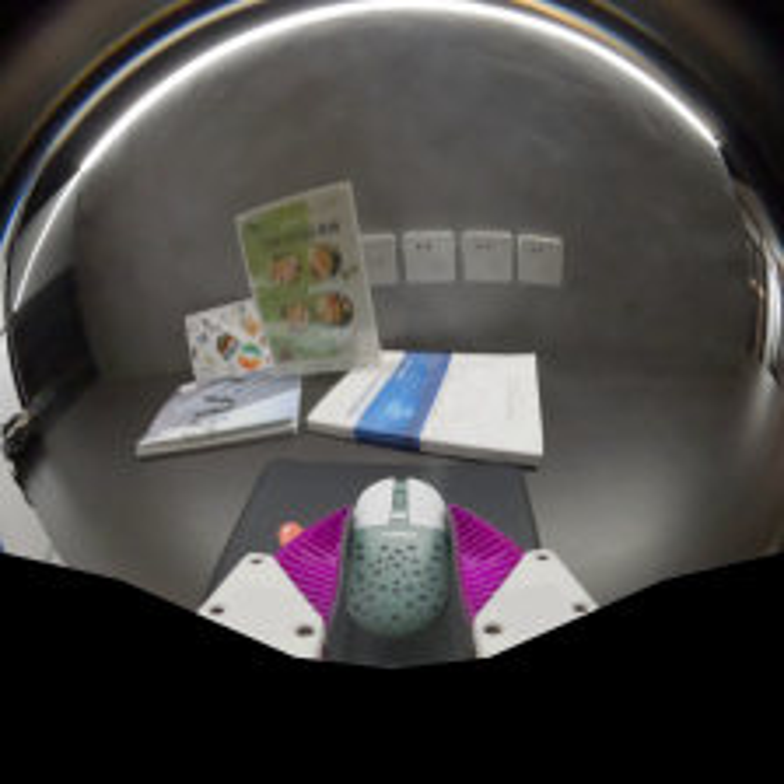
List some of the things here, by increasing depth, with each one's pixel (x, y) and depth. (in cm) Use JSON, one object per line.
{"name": "small orange ball", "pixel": [292, 530], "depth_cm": 26.4}
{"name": "black mouse pad", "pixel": [288, 491], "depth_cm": 31.1}
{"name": "white blue book", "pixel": [432, 404], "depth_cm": 40.1}
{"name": "white blue book", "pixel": [229, 411], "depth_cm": 45.1}
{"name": "white wall socket", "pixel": [540, 260], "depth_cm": 47.1}
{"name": "white wall socket", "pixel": [488, 257], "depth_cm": 48.2}
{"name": "white wall socket", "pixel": [428, 257], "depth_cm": 49.5}
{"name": "white wall socket", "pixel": [379, 250], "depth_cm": 49.5}
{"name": "white patterned card", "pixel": [229, 341], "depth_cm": 56.4}

